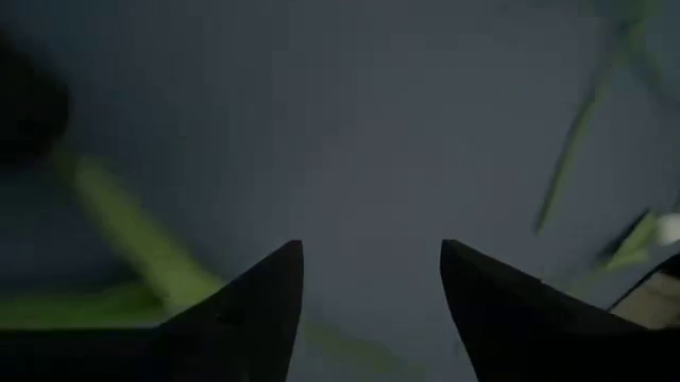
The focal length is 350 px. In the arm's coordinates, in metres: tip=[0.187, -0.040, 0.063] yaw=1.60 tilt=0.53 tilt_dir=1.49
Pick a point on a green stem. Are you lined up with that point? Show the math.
Green stem: pixel (139, 244)
Where the gripper would land: (288, 183)
Gap right in the image ≈ -0.066 m
Gap up in the image ≈ -0.015 m
Image right, in the arm's axes = (cos(yaw), sin(yaw)) = (cos(1.60), sin(1.60)) = (-0.029, 1.000)
Image up, in the arm's axes = (-sin(yaw), cos(yaw)) = (-1.000, -0.029)
Move = gap right × image right + gap up × image up = -0.066 × (-0.029, 1.000) + (-0.015) × (-1.000, -0.029) = (0.017, -0.066) m
Goal = tip + move = (0.187, -0.040) + (0.017, -0.066) = (0.204, -0.106) m
Distance to move = √(0.017² + (-0.066)²) = 0.068 m
Lined up (within 0.02 m)? 0.068 ≥ 0.02, so no
